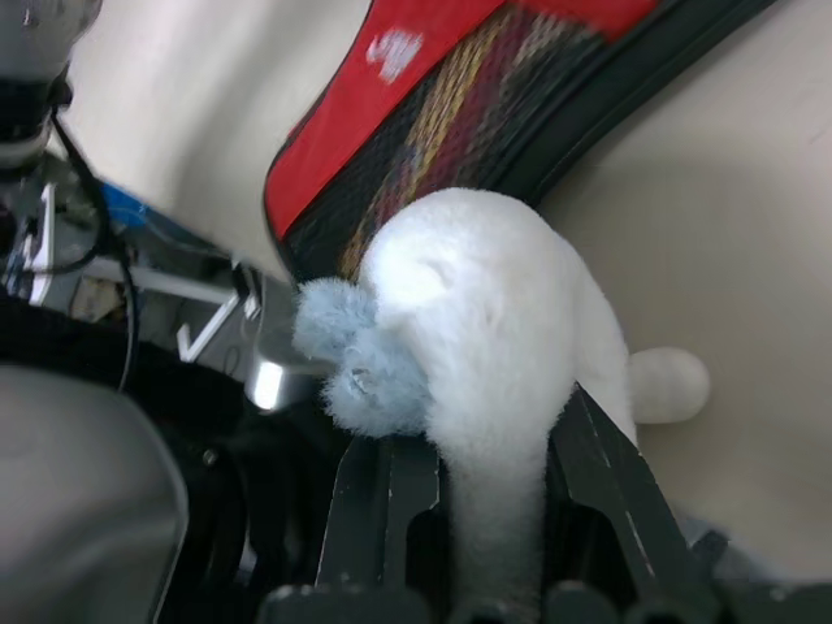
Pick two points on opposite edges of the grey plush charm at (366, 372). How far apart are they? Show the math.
Actual span ≈ 2.4 cm
Edges: (319, 280), (397, 433)
Span in pixels = √((397 - 319)² + (433 - 280)²) = 172 px
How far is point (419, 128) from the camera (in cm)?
15.1
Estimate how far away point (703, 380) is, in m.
0.115
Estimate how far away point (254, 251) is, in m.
0.238
